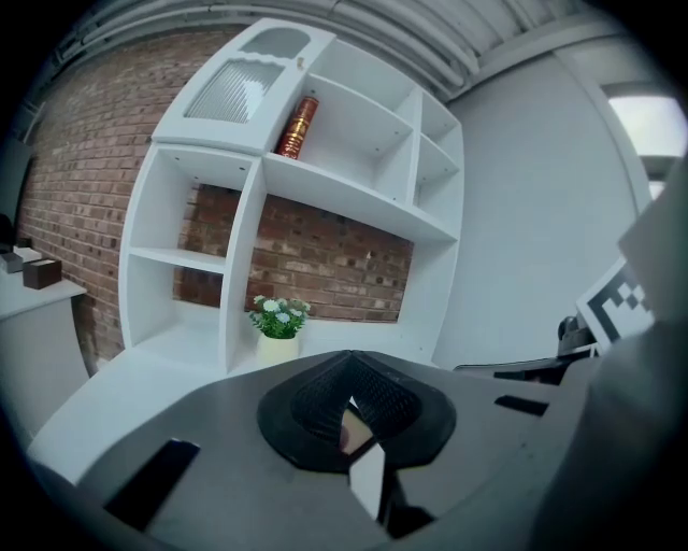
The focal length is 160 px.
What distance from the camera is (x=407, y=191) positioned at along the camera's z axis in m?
0.434

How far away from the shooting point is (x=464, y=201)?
0.839m

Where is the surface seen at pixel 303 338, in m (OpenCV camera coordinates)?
(-0.168, 0.246, 0.585)

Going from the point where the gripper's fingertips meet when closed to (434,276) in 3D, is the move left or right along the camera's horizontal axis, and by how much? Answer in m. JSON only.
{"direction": "right", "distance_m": 0.359}

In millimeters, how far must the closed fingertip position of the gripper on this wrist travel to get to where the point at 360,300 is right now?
658

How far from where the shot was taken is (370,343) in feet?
2.186

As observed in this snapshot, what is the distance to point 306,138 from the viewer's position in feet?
1.665

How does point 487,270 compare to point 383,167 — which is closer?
point 383,167

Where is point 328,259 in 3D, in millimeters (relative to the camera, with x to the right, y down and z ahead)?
(-81, -62, 677)

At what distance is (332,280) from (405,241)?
446 mm

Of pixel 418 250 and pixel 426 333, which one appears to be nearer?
pixel 426 333

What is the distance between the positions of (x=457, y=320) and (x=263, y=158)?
3.536ft

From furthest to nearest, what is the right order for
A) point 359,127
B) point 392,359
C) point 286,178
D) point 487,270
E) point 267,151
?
point 487,270
point 359,127
point 286,178
point 267,151
point 392,359

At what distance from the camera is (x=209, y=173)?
323 millimetres

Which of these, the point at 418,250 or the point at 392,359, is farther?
the point at 418,250

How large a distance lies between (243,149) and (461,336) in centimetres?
115.1

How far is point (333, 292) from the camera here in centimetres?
70.2

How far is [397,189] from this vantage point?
1.570ft

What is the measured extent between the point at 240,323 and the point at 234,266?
0.240 metres

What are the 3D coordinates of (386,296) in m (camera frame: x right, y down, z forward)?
(0.201, 0.114, 0.818)

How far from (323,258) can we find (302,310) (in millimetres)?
254

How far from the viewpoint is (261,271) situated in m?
0.577

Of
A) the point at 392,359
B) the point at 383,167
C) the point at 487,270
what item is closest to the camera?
the point at 392,359

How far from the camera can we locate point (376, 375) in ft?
0.257

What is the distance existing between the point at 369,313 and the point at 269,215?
0.627 meters

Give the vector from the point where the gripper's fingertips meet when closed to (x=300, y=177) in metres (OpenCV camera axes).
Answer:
(-0.124, -0.293, 0.245)

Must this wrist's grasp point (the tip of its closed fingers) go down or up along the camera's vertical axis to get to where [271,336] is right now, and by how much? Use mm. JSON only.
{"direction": "down", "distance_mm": 117}
